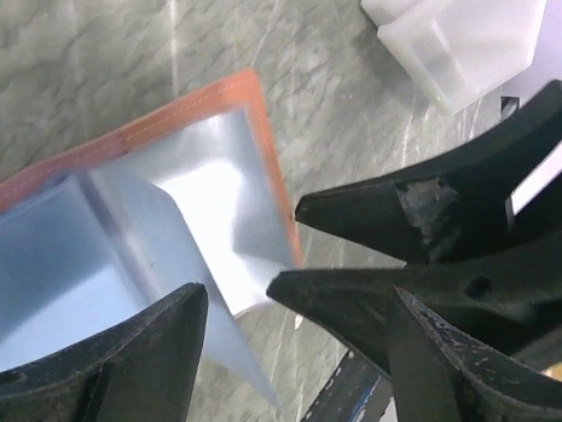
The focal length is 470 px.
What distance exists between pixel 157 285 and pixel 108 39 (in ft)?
0.307

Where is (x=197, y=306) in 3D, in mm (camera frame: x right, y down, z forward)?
(-25, 29, 143)

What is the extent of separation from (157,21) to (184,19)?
13 mm

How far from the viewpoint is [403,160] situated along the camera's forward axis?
370 mm

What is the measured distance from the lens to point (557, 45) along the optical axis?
1.809 ft

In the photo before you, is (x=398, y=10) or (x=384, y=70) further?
(x=384, y=70)

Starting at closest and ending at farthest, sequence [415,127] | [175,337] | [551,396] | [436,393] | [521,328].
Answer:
[551,396], [436,393], [175,337], [521,328], [415,127]

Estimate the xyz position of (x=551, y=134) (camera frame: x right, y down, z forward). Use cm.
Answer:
(10.0, -2.8, 16.9)

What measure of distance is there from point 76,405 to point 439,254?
0.180 m

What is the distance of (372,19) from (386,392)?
12.19 inches

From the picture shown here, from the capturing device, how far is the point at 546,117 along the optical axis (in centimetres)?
16.6

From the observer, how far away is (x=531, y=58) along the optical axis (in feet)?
1.041

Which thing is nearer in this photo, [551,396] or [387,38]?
[551,396]

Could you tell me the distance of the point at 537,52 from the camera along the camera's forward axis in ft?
1.866

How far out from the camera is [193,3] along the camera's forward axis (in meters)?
0.192

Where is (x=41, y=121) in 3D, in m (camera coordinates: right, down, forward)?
(-0.074, -0.028, 0.154)

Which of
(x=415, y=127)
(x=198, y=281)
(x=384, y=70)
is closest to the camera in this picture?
(x=198, y=281)

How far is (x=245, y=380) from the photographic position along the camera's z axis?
256 millimetres

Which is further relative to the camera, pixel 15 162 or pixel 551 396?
pixel 15 162

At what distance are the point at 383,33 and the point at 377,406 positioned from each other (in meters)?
0.310

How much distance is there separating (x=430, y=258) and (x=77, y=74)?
0.163 metres

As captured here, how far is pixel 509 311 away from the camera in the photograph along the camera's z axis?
137mm

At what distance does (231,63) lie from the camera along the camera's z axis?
21.2 centimetres
